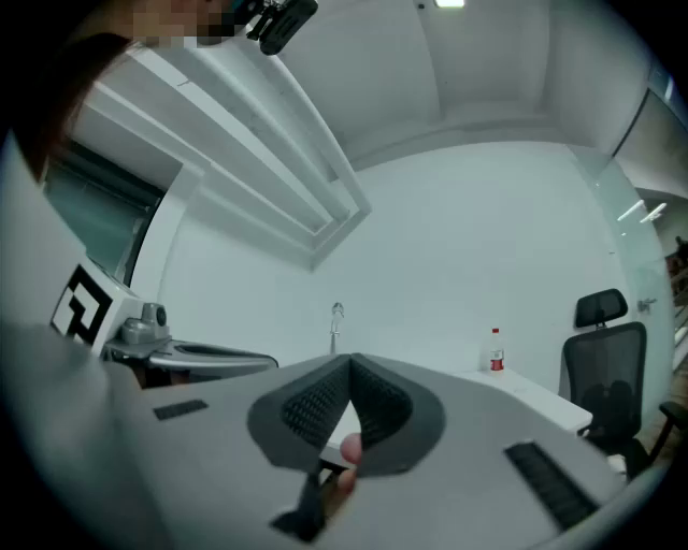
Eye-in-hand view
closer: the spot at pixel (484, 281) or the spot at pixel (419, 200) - the spot at pixel (484, 281)
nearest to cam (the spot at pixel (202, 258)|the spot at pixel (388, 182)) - the spot at pixel (202, 258)
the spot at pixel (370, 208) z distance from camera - 116.9 cm
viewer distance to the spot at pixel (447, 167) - 98.7 cm
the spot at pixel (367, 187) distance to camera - 127.4 cm
